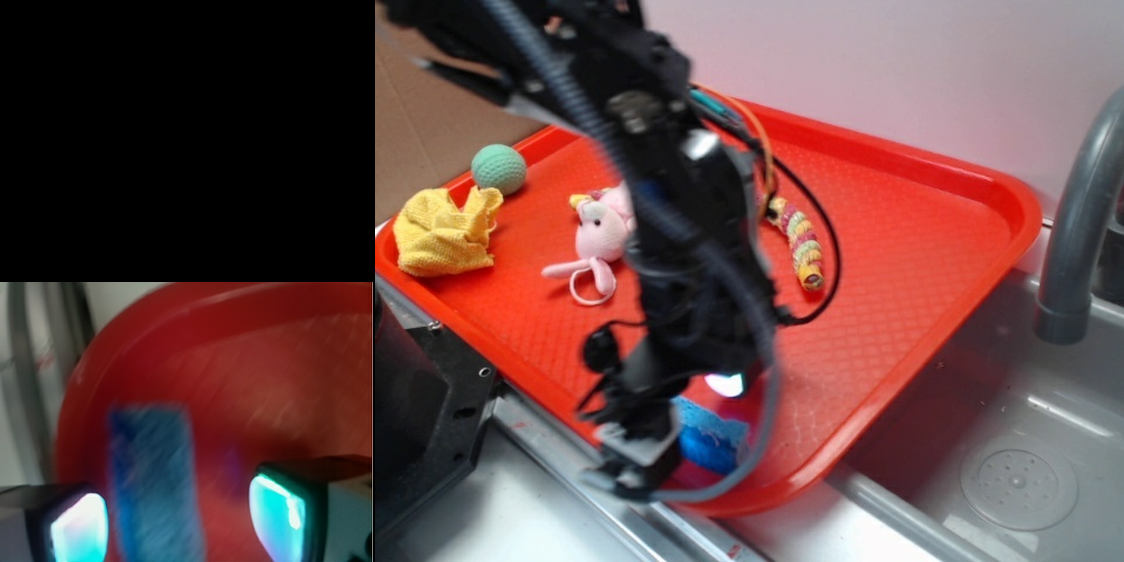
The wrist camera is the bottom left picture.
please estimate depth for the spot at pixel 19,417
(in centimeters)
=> 8.5
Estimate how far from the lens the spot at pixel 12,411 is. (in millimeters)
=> 84
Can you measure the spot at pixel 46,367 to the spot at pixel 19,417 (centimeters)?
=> 2.7
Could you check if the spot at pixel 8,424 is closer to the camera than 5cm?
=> no
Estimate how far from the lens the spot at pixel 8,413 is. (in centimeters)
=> 8.4
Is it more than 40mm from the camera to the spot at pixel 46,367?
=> yes
